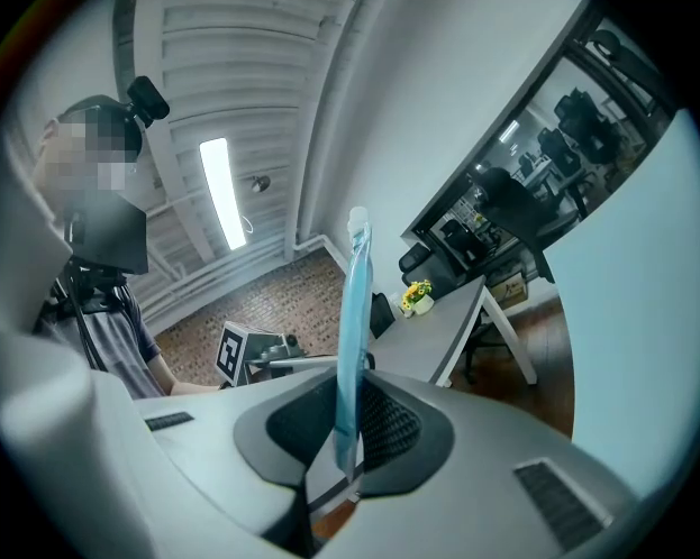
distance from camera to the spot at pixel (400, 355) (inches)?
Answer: 25.8 inches, roughly.
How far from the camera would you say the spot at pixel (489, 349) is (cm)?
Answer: Close to 111.0 centimeters.
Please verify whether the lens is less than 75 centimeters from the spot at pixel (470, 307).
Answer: Yes
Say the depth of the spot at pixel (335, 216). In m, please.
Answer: I'd say 2.462 meters.
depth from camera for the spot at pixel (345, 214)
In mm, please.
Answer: Around 2302 millimeters.
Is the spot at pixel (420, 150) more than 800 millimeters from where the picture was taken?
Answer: Yes
